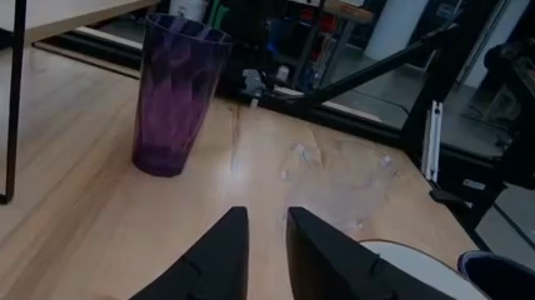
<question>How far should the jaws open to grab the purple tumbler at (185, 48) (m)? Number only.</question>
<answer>0.072</answer>
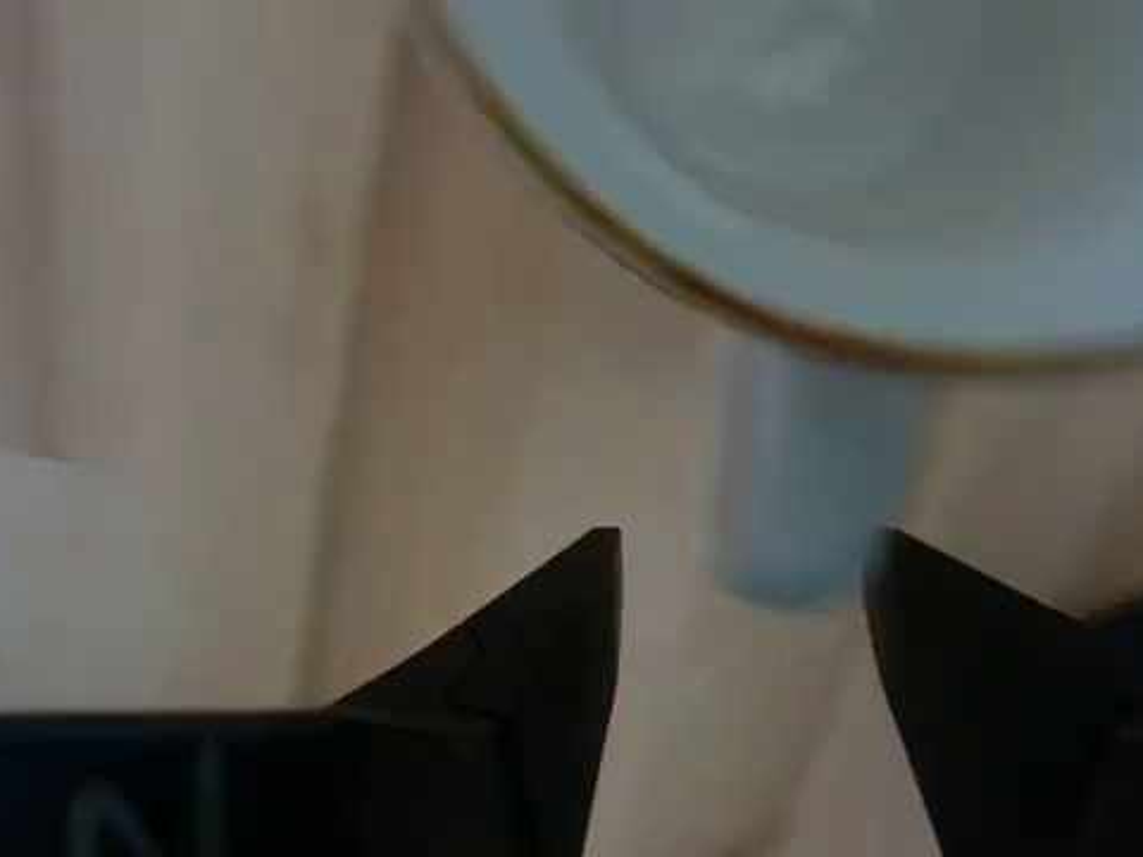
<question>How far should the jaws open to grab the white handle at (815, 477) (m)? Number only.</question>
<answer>0.047</answer>
